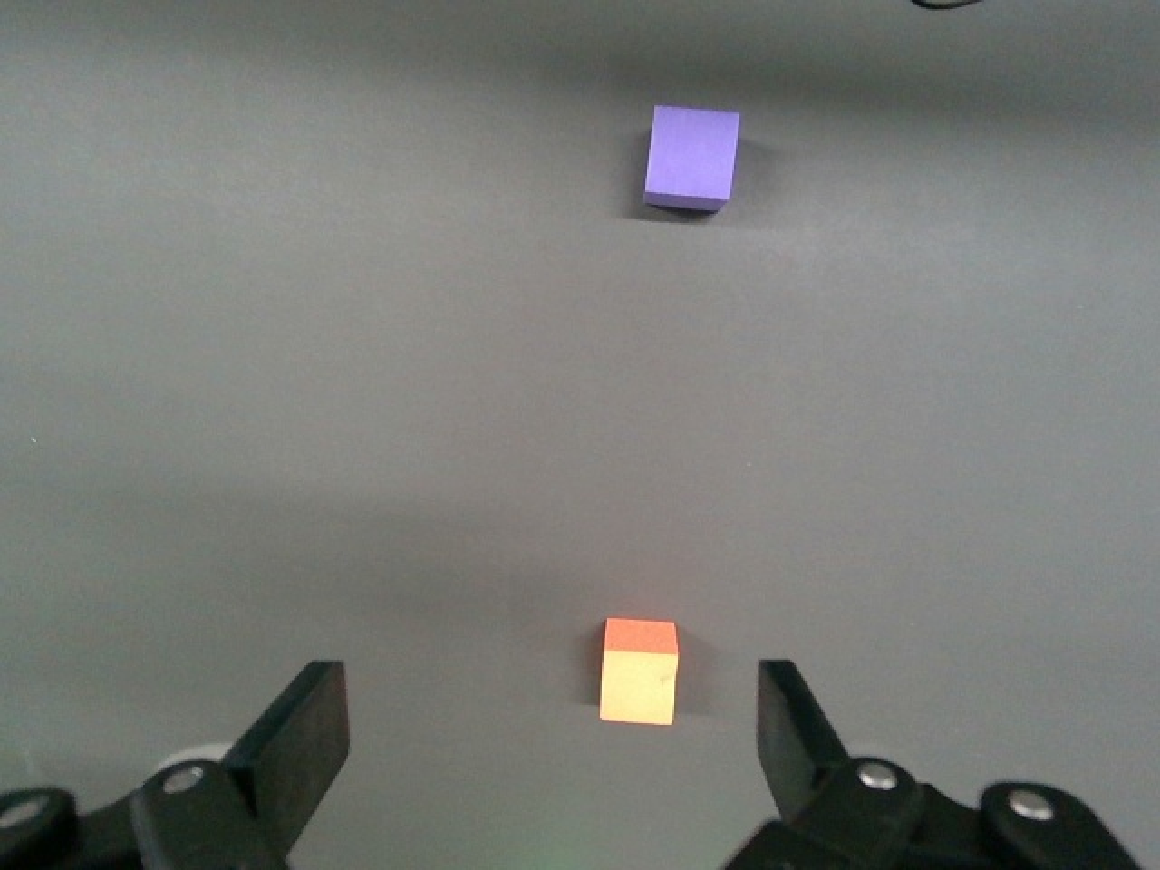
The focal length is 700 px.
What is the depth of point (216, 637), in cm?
65.4
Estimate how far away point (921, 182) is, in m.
0.549
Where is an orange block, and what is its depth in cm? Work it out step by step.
Location: (638, 678)
Edge pixels: (635, 722), (643, 619)
Size in pixels = √((643 − 635)² + (722 − 619)²) = 103 px
Physical size ≈ 8.5 cm
Distance from the camera = focal length × physical size / size in pixels = 700 × 8.5 / 103 = 57.8 cm
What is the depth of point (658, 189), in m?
0.508
